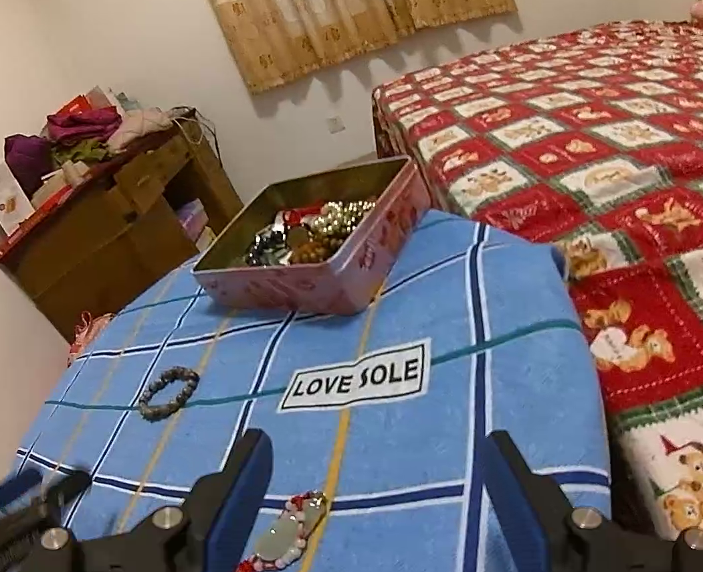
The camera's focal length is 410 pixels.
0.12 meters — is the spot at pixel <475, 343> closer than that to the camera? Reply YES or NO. NO
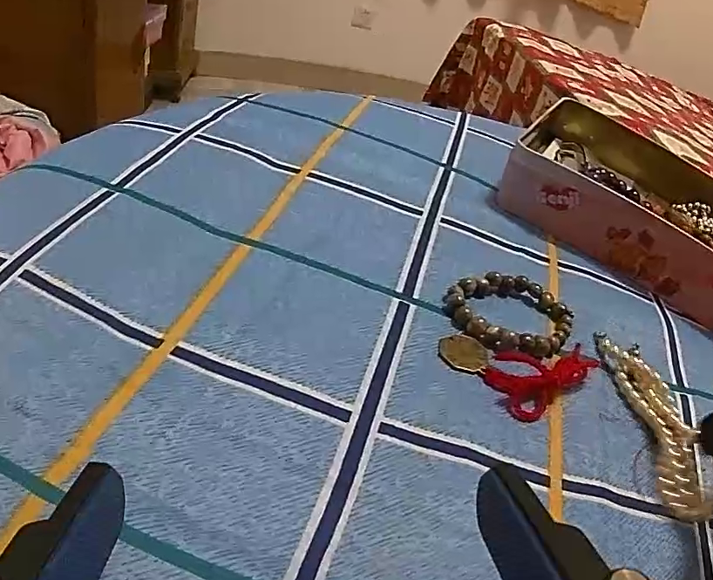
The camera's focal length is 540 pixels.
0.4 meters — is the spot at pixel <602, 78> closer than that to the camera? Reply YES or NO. NO
